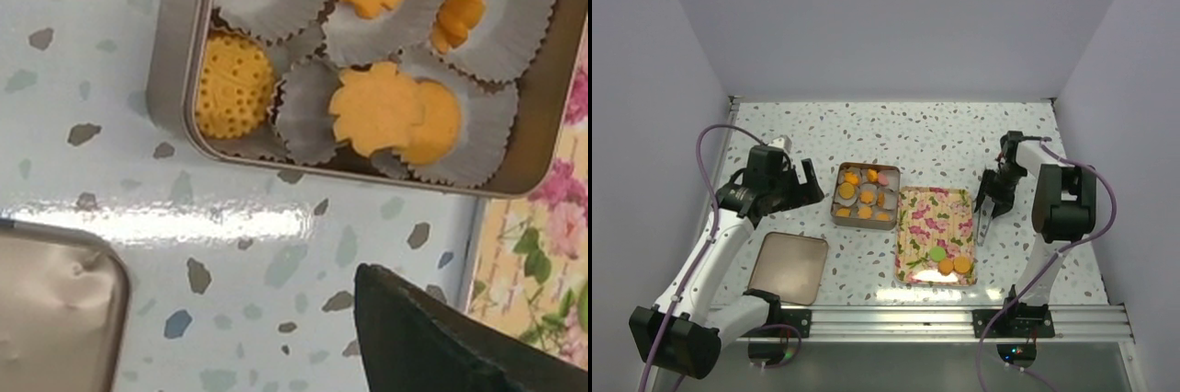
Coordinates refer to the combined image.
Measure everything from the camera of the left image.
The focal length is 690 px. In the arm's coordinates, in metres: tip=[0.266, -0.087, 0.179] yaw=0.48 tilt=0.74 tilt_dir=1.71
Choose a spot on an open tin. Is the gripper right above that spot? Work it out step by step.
Open tin: pixel (184, 50)
Going straight down, the gripper lands at: (61, 163)
Offset right in the image ≈ 0.042 m
Offset up in the image ≈ 0.049 m
Image right, in the arm's axes = (cos(yaw), sin(yaw)) = (cos(0.48), sin(0.48)) = (0.887, 0.462)
Image up, in the arm's axes = (-sin(yaw), cos(yaw)) = (-0.462, 0.887)
Move = offset right × image right + offset up × image up = 0.042 × (0.887, 0.462) + 0.049 × (-0.462, 0.887) = (0.015, 0.063) m
Target = tip + move = (0.266, -0.087) + (0.015, 0.063) = (0.281, -0.024) m
Distance to move = √(0.015² + 0.063²) = 0.065 m
Lined up (within 0.02 m)? 0.065 ≥ 0.02, so no
